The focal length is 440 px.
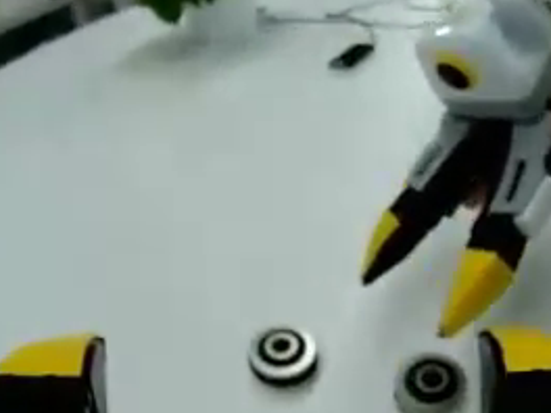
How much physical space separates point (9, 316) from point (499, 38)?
0.407m

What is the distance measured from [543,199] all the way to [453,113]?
3.95 inches

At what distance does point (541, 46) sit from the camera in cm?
19.6

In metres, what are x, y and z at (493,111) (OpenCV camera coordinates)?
(0.128, -0.052, 0.233)

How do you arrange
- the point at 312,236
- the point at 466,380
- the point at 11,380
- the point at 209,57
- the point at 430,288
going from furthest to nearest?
the point at 209,57, the point at 312,236, the point at 430,288, the point at 466,380, the point at 11,380

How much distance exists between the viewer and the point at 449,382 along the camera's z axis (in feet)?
0.759

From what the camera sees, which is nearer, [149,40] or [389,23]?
[389,23]

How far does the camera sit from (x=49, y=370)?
0.274 ft

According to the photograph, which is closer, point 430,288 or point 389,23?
point 430,288

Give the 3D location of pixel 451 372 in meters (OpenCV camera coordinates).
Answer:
(0.102, 0.102, 0.236)

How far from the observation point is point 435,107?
0.529 metres

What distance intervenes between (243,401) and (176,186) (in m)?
0.254

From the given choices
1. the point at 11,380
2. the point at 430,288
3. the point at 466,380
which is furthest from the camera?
the point at 430,288

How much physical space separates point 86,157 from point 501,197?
47.5 cm

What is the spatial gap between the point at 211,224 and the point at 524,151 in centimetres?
27.2

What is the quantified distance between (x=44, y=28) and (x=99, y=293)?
263.0 cm

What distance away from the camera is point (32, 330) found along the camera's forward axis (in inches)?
12.25

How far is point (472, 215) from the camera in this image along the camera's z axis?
36.5cm

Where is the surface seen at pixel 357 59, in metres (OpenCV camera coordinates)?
(0.130, -0.228, 0.659)

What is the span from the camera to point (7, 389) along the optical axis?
0.074 m

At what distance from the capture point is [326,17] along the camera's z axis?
0.888m

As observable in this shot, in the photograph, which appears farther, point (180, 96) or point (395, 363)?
point (180, 96)

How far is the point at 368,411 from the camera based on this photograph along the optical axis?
24.5 cm
